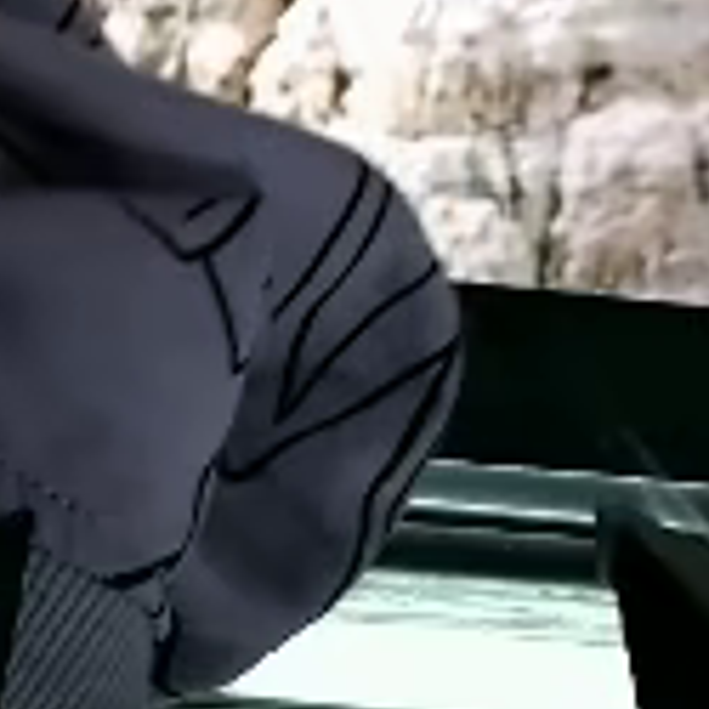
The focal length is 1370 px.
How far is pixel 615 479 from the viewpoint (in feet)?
0.93

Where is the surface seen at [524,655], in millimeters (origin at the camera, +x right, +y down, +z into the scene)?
(36, 64, 294)

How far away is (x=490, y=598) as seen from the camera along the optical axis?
0.29 m

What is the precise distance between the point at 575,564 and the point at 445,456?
0.125 feet

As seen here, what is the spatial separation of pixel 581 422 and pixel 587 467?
1.0 centimetres

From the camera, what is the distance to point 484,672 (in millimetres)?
294

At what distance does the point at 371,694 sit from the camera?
0.29 metres

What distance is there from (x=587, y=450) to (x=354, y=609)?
5.8 centimetres

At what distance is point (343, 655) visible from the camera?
28.9cm

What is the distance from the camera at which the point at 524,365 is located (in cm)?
27.3

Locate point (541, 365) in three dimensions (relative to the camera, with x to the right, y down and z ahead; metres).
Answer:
(0.037, 0.002, 0.274)

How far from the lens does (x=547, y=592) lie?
0.29 m

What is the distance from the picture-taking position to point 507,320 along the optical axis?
0.887 ft

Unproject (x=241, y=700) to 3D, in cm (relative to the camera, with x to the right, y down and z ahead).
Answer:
(-2.4, 7.4, 29.0)

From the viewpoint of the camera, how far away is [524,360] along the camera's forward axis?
27.3 centimetres
